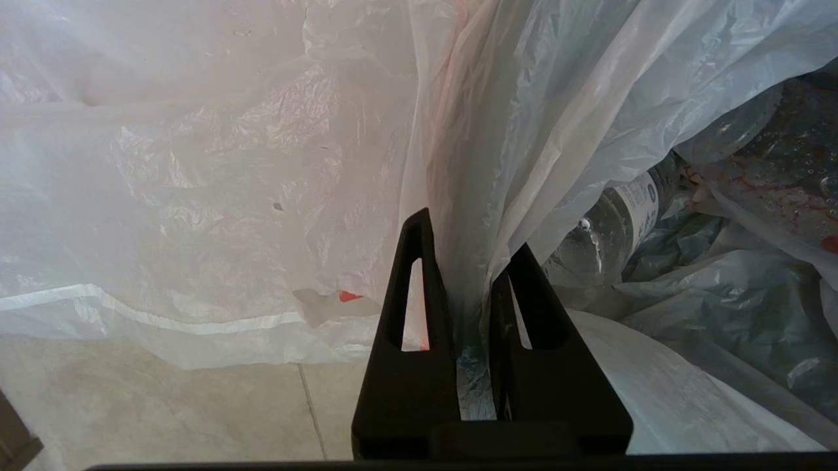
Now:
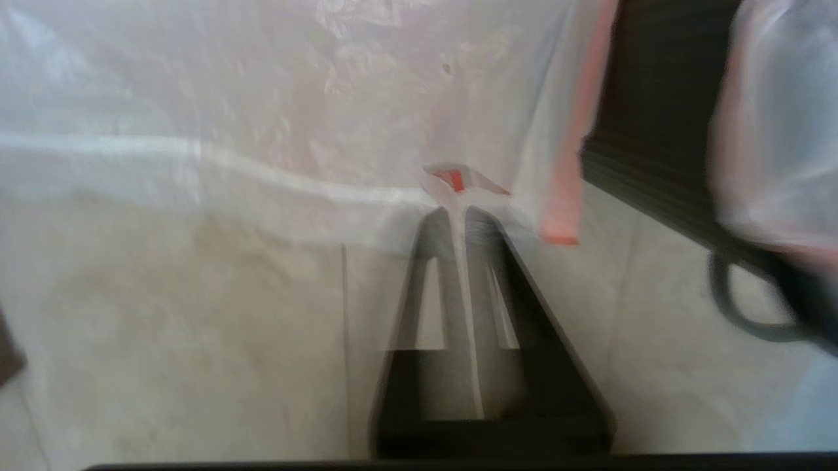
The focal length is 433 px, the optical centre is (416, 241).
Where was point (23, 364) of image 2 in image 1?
[41, 446]
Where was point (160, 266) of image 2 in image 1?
[134, 357]
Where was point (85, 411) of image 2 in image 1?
out of view
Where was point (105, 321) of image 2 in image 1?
[97, 407]
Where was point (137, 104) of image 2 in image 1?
[28, 265]
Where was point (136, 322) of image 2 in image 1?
[124, 405]
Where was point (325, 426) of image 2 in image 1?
out of view
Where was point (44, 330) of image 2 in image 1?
[50, 418]
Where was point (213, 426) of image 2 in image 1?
out of view
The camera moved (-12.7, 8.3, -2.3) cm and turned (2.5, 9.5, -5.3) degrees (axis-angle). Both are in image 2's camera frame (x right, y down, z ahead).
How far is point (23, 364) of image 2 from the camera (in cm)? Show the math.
In image 1: (41, 446)
Lens distortion: small
Without the rotation = (41, 446) rotated by (-2.5, -9.5, 5.3) degrees = (-143, 465)
Parallax in x = -143 - 23 = -166 px
Pixels from centre = -143 - 416 = -559 px
Depth = (focal length × move right - pixels from centre × move ahead) / parallax = (433 × (-12.7) - (-559) × (-2.3)) / (-166) = (-5499.1 - 1285.7) / (-166) = -6784.8 / (-166) = 40.9 cm
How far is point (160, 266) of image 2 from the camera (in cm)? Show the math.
In image 1: (134, 357)
Lens distortion: small
Without the rotation = (134, 357) rotated by (-2.5, -9.5, 5.3) degrees = (1, 361)
Parallax in x = 1 - 160 = -159 px
Pixels from centre = 1 - 416 = -415 px
Depth = (focal length × move right - pixels from centre × move ahead) / parallax = (433 × (-12.7) - (-415) × (-2.3)) / (-159) = (-5499.1 - 954.5) / (-159) = -6453.6 / (-159) = 40.6 cm
